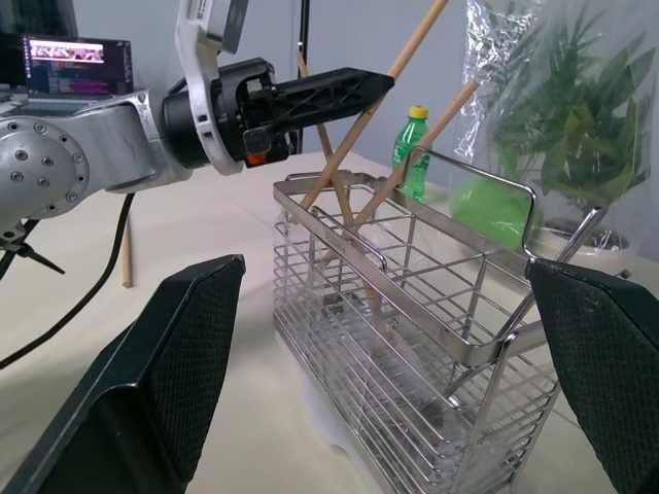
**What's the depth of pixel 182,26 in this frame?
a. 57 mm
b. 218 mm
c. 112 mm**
b. 218 mm

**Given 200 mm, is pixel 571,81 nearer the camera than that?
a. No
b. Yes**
a. No

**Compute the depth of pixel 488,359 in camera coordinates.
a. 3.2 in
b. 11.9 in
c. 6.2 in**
c. 6.2 in

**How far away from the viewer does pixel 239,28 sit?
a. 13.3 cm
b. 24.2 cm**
b. 24.2 cm

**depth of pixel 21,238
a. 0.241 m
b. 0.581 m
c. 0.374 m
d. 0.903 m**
a. 0.241 m

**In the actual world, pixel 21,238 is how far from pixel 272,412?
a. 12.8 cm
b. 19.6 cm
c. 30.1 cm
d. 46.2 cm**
b. 19.6 cm

